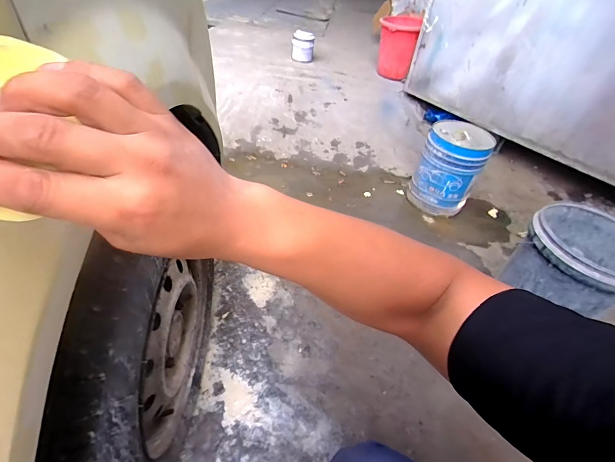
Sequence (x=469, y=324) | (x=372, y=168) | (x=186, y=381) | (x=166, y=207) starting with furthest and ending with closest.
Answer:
(x=372, y=168)
(x=186, y=381)
(x=469, y=324)
(x=166, y=207)

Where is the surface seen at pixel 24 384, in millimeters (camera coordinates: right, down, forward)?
(-187, 101, 216)

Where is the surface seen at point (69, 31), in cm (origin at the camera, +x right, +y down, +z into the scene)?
(-18.0, -15.1, 24.8)

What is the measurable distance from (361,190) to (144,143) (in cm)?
147.5

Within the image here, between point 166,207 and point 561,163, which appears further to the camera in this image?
point 561,163

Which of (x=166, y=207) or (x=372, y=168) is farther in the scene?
(x=372, y=168)

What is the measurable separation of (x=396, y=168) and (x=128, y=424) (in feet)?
5.41

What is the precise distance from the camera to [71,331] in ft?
1.04

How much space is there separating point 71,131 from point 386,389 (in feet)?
3.06

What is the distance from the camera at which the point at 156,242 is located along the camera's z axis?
17.5 cm

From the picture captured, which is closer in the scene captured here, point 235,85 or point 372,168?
point 372,168

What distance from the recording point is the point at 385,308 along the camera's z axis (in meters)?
0.27

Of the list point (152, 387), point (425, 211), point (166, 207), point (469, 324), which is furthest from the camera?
point (425, 211)

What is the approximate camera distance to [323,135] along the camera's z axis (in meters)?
1.86

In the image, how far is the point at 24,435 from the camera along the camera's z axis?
0.22 m

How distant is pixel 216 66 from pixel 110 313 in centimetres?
230.7

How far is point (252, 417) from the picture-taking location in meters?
0.80

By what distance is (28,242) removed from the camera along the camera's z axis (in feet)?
0.69

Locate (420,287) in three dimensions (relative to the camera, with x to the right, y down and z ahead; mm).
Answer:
(92, 46, 268)

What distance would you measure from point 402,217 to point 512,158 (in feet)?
2.94

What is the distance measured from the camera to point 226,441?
0.75m

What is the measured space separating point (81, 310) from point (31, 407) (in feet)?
0.37

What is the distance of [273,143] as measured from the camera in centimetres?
178.9
